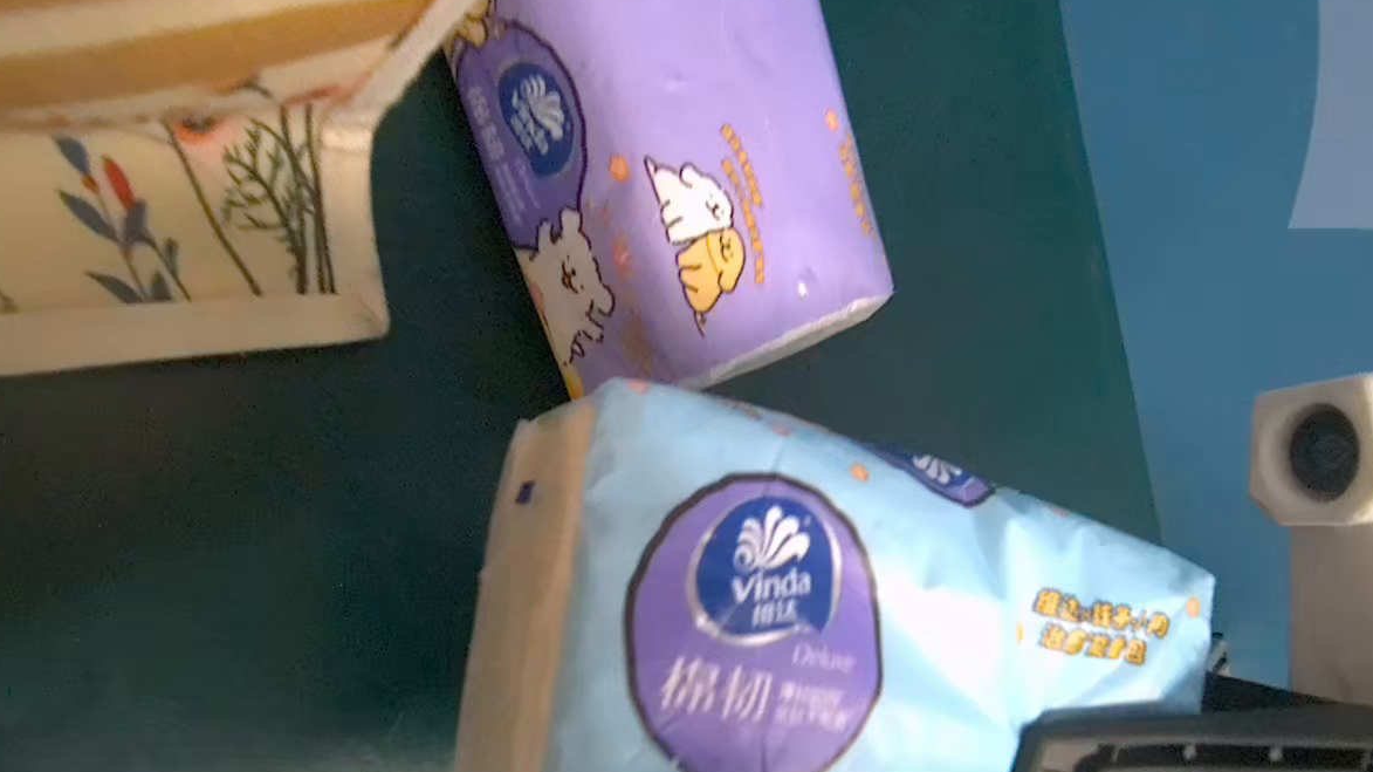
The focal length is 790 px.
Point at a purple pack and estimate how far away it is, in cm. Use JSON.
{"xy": [642, 59], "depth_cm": 18.3}
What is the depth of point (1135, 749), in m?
0.15
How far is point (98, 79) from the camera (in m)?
0.13
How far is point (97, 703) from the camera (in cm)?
16.4
